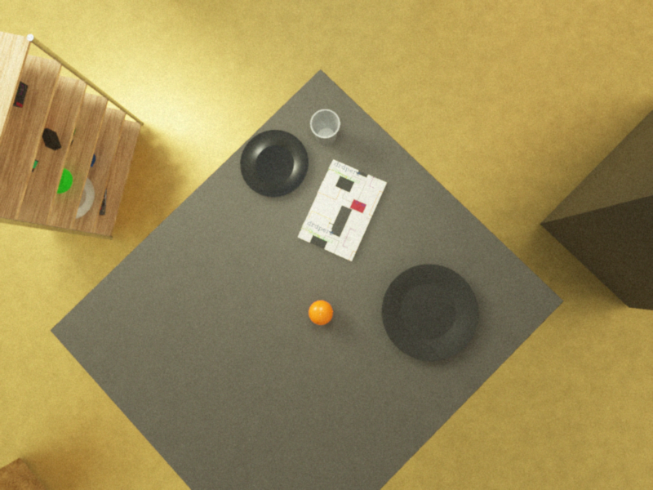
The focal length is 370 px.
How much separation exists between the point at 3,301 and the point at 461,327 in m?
2.133

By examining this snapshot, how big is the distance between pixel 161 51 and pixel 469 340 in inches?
78.26

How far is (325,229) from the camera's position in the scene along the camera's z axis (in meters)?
1.069

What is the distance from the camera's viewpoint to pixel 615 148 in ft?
5.822

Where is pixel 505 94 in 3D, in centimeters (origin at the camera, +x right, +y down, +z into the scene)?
(88.7, -74.6, 183.7)

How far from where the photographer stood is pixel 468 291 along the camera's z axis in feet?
3.388

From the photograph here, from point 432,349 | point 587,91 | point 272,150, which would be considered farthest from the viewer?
point 587,91

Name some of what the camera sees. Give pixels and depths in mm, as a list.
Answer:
- book (342, 210): 1072 mm
- cup (325, 126): 1093 mm
- plate (274, 163): 1097 mm

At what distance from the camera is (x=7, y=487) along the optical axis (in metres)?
1.632

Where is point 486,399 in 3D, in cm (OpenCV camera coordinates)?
(74.5, 71.8, 172.3)

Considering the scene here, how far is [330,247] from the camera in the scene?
1065 mm

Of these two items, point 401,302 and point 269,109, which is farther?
point 269,109

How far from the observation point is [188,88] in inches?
74.57

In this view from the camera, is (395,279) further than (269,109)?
No

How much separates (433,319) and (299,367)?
40.2cm

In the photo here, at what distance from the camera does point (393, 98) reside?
72.99 inches

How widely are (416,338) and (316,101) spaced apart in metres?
0.751

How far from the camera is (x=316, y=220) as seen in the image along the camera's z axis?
1073mm
